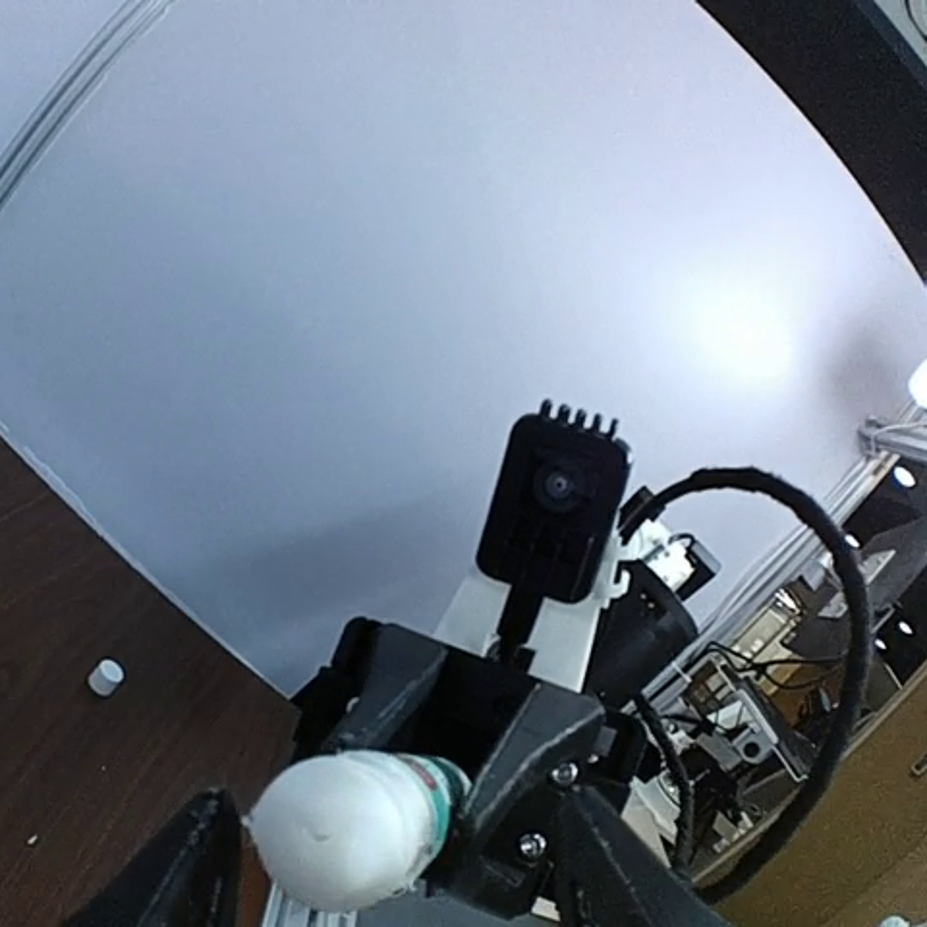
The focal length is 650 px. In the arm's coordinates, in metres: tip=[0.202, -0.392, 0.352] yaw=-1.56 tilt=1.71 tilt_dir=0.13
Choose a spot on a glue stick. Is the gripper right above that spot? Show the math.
Glue stick: at (346, 829)
Going straight down, the gripper lands at: (398, 820)
Gap right in the image: about -0.016 m
Gap up in the image: about -0.020 m
Image right, in the arm's axes = (cos(yaw), sin(yaw)) = (cos(-1.56), sin(-1.56)) = (0.011, -1.000)
Image up, in the arm's axes = (-sin(yaw), cos(yaw)) = (1.000, 0.011)
Move = gap right * image right + gap up * image up = -0.016 * (0.011, -1.000) + (-0.020) * (1.000, 0.011) = (-0.020, 0.016) m
New position = tip + move = (0.202, -0.392) + (-0.020, 0.016) = (0.182, -0.376) m
Length of the move = sqrt((-0.020)^2 + 0.016^2) = 0.026 m
Lined up (within 0.02 m)? 0.026 >= 0.02, so no
